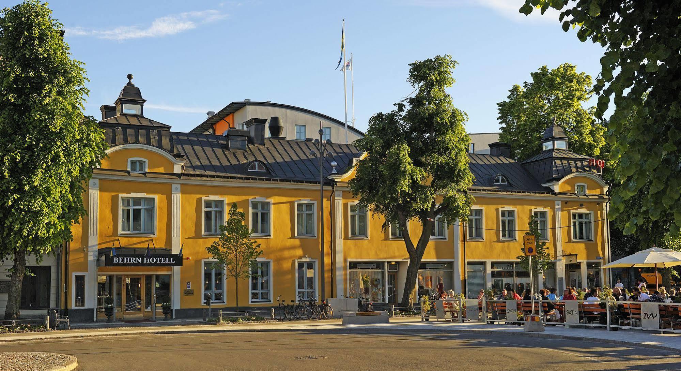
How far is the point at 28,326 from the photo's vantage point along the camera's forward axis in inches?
1112

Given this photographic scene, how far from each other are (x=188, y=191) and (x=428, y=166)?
40.2 feet

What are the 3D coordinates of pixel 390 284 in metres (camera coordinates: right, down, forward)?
(2.89, 5.70, 41.62)

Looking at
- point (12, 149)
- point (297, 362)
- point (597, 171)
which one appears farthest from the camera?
point (597, 171)

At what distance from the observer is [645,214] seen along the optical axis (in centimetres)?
617

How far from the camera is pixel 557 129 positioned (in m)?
48.4

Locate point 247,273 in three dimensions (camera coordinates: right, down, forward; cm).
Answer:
(-458, 435, 3547)

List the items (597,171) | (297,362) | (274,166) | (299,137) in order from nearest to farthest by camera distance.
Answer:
(297,362) < (274,166) < (597,171) < (299,137)

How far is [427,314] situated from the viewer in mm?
31719

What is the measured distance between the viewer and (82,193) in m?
33.8

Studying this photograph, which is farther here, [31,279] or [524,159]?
[524,159]

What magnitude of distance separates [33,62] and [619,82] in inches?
1091

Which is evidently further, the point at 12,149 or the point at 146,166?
the point at 146,166

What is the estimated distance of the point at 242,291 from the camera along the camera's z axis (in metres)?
37.2

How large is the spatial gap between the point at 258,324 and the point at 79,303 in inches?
354

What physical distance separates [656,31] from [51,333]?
2575 cm

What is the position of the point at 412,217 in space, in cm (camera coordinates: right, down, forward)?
(356, 160, 3591)

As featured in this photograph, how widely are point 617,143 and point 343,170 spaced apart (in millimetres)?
35446

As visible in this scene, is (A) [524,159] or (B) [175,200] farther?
(A) [524,159]

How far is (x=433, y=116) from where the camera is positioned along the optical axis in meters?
34.8

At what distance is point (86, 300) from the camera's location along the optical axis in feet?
110

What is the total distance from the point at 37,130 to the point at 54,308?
9.31m

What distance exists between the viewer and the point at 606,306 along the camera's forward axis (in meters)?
23.6
